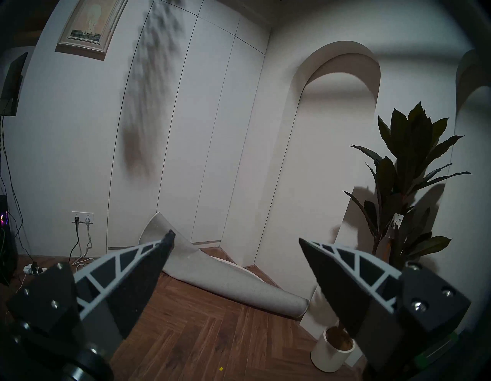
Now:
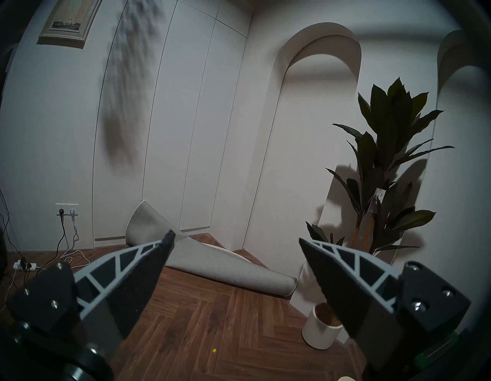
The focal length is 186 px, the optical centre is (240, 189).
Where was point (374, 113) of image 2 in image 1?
[394, 137]
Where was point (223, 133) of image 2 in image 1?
[239, 149]
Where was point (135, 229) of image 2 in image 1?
[147, 240]
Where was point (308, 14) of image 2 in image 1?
[327, 32]
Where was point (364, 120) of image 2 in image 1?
[384, 143]
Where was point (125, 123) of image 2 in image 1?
[144, 137]
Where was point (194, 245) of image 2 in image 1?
[205, 259]
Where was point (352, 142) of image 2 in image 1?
[371, 164]
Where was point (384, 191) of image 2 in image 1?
[402, 217]
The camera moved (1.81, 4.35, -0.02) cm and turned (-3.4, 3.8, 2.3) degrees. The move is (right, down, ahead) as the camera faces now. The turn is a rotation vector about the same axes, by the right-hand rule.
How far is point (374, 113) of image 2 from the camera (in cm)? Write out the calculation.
Match in image 1: (394, 137)
Lens distortion: too large to triangulate
Estimated depth ≈ 74.3 cm
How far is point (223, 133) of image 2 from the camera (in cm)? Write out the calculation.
Match in image 1: (239, 149)
Lens distortion: small
With the camera's turn undone = (239, 149) rotated by (3.4, -3.8, -2.3) degrees = (225, 137)
Shift in y = 137 − 133 = 4 px, too small to triangulate
Estimated depth ≈ 197.9 cm
